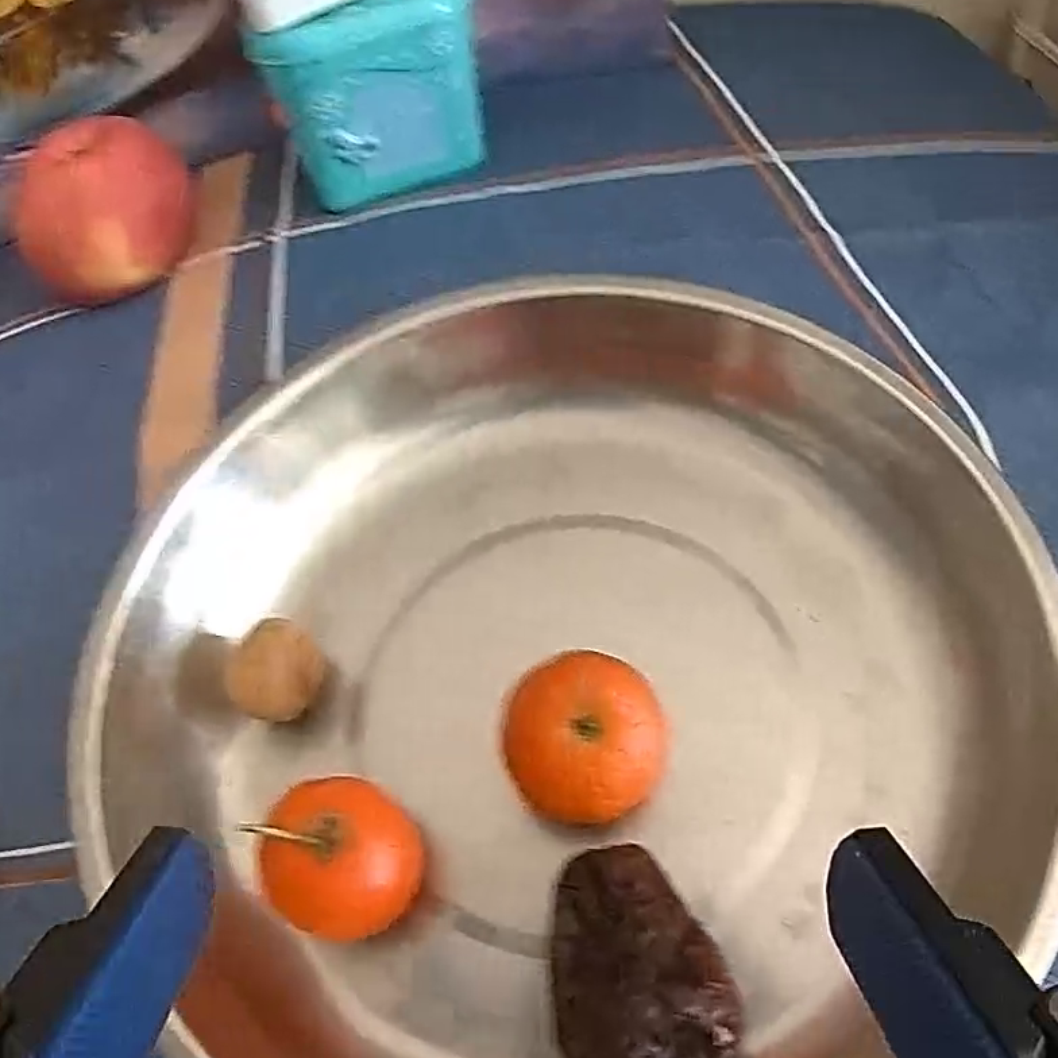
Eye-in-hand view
Q: width of the small tan fruit located at 277,672?
A: 0.026 m
Q: Which is the more distant of the dark brown fruit located at 641,980 and the round steel plate located at 790,440?
[A] the dark brown fruit
[B] the round steel plate
A: B
Q: How far into the scene is the small tan fruit located at 277,672, counting from the camera?
[A] 0.192 m
[B] 0.311 m
A: A
